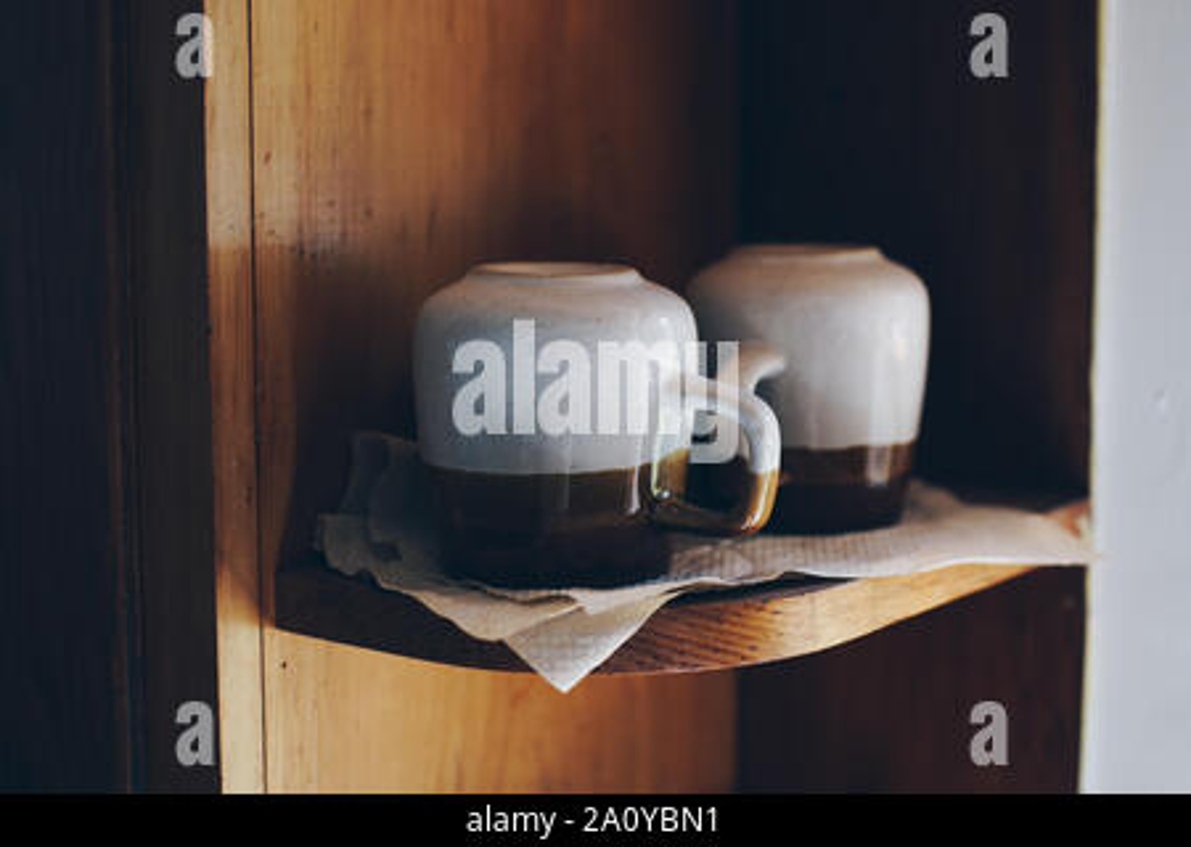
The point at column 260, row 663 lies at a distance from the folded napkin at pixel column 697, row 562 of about 6 in.
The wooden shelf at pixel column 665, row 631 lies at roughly 26 in from the camera.
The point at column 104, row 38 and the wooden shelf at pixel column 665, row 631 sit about 10 in from each other.
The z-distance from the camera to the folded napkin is 28 in.
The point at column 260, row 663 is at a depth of 27 in.
